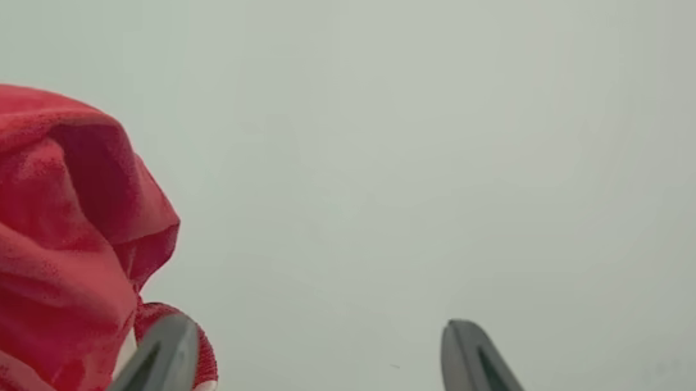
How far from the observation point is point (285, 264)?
73.8 cm

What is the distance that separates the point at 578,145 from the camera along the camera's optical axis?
0.611m

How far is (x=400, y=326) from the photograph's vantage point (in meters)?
0.718

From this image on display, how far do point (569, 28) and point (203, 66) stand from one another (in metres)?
0.372

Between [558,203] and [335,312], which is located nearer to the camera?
[558,203]

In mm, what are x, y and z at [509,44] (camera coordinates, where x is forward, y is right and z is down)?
(607, 146, -137)

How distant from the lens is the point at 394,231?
68.8cm

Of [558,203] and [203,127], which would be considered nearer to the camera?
[558,203]

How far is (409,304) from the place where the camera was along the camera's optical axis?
0.705m

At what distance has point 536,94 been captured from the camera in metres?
0.611

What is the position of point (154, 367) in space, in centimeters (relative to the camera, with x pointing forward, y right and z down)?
(9.2, -3.0, 2.6)

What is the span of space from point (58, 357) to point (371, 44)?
52.5 cm

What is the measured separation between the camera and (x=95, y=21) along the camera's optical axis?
28.59 inches

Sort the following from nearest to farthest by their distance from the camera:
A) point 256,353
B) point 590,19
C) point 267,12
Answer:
point 590,19, point 267,12, point 256,353

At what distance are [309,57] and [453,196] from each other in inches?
8.07

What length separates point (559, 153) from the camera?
2.026ft

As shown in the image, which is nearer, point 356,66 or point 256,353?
point 356,66

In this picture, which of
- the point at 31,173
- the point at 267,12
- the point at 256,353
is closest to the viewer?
the point at 31,173

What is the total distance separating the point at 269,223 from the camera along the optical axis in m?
0.730

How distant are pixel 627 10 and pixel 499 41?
10.9cm

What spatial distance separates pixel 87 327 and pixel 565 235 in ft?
1.803

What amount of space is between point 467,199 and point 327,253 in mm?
171

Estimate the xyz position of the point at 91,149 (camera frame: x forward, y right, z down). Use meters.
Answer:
(0.186, -0.076, -0.013)
